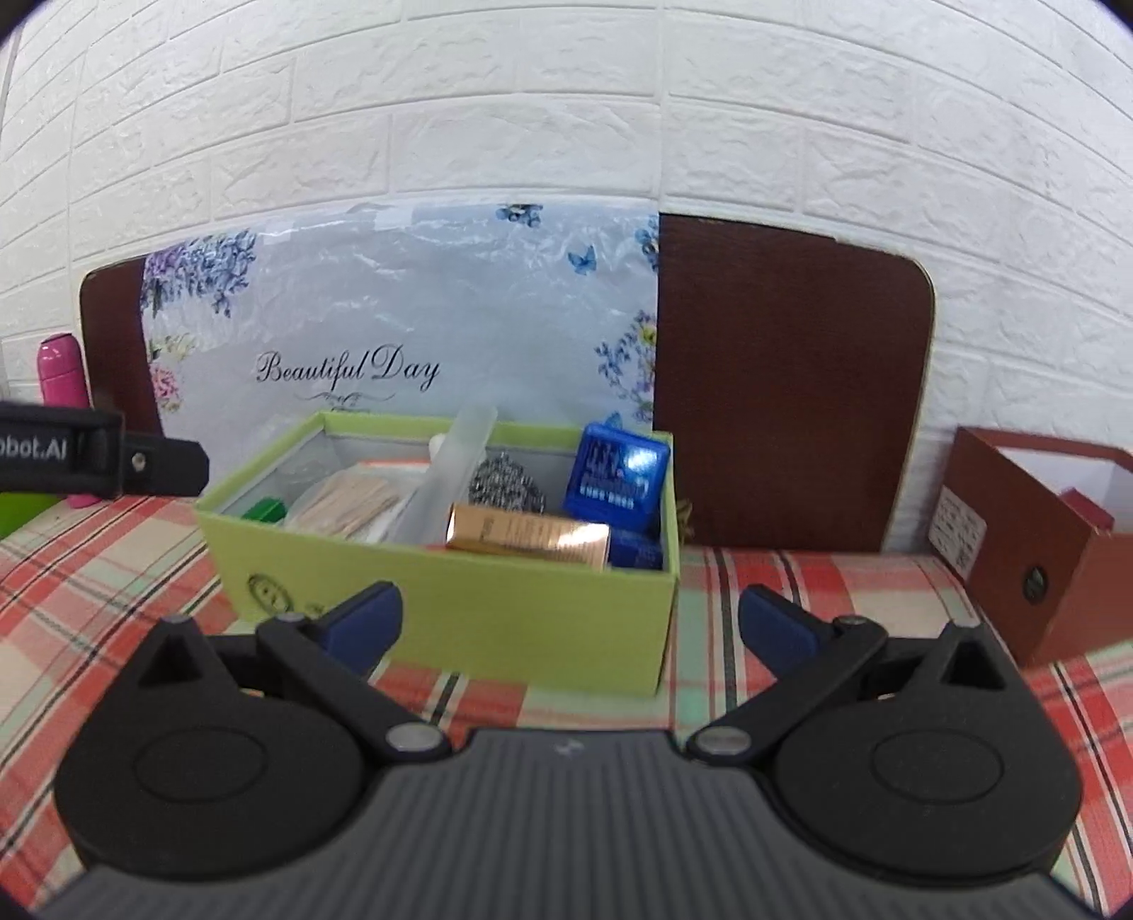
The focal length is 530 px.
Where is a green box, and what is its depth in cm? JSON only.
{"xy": [497, 618], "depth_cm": 24.3}
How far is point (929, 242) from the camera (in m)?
0.31
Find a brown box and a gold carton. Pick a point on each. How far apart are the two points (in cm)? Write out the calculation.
Brown box: pixel (1005, 519), depth ≈ 27.2 cm
Gold carton: pixel (478, 529), depth ≈ 25.3 cm
Difference in the image plane ≈ 34.9 cm
Depth difference = 27.2 - 25.3 = 1.9 cm
Total distance = sqrt(difference in the image plane^2 + depth difference^2) = sqrt(34.9^2 + 1.9^2) = 35.0 cm
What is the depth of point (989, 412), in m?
0.35
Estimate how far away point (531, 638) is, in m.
0.25
